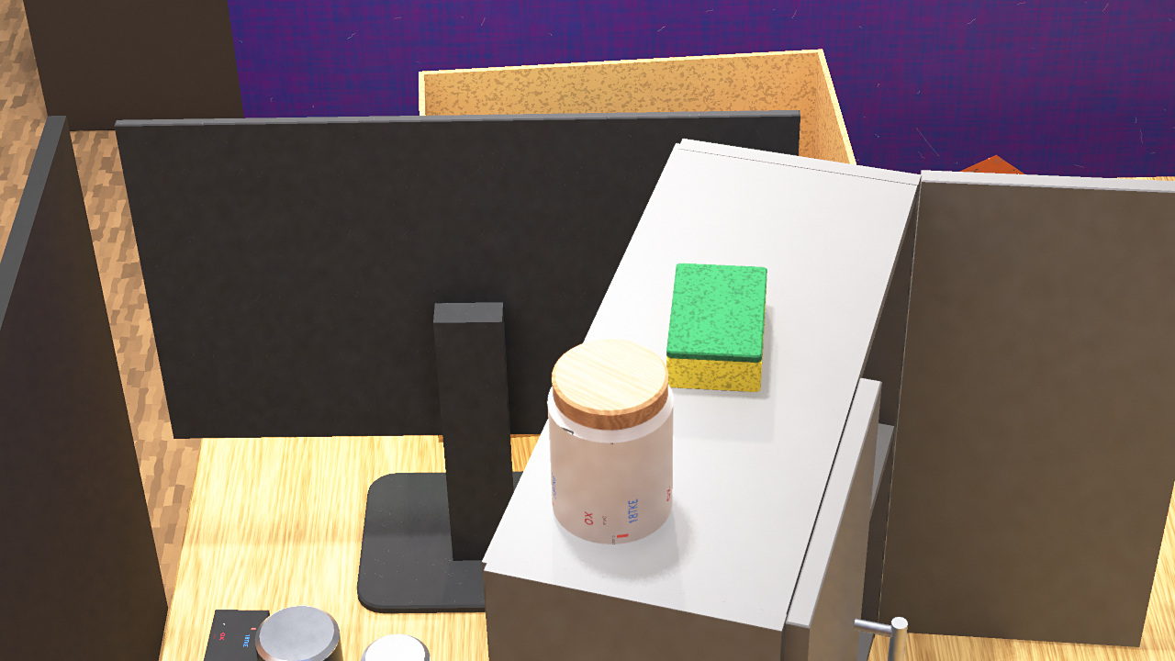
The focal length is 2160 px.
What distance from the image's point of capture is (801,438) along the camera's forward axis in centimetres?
132.6

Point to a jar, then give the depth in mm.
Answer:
(610, 442), 1200 mm

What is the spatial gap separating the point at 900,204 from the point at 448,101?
0.734m

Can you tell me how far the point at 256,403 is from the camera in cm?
181.2

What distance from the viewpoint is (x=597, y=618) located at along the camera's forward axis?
124.1 centimetres

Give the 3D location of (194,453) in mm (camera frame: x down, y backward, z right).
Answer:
(170, -2985, -544)

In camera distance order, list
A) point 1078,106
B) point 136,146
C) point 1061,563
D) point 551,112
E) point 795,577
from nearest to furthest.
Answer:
point 795,577
point 136,146
point 1061,563
point 551,112
point 1078,106

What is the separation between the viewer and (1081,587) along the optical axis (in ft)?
5.816

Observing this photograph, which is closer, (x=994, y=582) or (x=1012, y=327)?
(x=1012, y=327)

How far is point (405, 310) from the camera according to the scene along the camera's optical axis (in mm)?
1748

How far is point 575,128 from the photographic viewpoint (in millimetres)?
1635

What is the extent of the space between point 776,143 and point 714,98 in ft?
1.714

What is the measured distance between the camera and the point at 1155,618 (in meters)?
1.840

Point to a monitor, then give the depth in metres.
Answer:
[396, 292], 1.736 metres

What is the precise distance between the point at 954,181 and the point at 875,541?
358 mm

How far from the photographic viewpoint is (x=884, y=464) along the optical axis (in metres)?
1.650

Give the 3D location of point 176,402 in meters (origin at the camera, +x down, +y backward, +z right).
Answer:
(0.061, -1.812, -0.345)

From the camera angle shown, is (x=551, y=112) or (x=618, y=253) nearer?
(x=618, y=253)

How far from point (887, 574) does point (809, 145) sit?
57.2 centimetres
